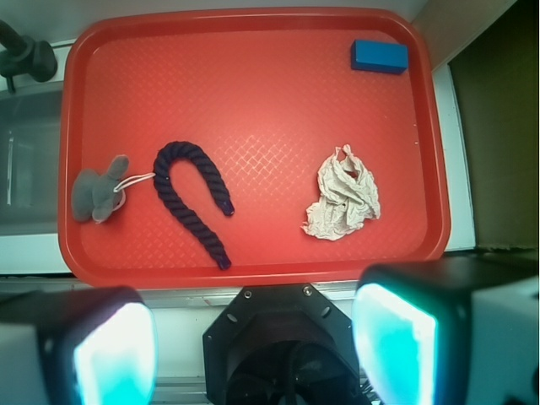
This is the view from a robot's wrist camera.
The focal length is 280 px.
From the camera's point of view, is pixel [175, 228] more than 0.2m away?
A: No B: Yes
B
What's the camera's distance to the blue block at [378, 56]?
A: 0.458m B: 0.302m
B
What distance separates pixel [132, 199] from the camera?
A: 0.291m B: 0.425m
A
What depth would a depth sensor at the camera report for pixel [180, 388]?
A: 1.185m B: 0.573m C: 0.134m D: 0.277m
D
I need to know if pixel [317, 20] is closer than 0.2m to the camera.
A: Yes B: No
B
how far away is pixel [408, 133] from the camera in this shot
A: 0.653m B: 0.305m C: 0.143m
B
Work out how far pixel [202, 170] is from the camera's viewpoint.
A: 0.144m B: 0.289m C: 0.583m
B
What's the distance between the blue block at [378, 56] and pixel [408, 133]?
A: 0.372m B: 0.148m C: 0.234m D: 0.093m
D
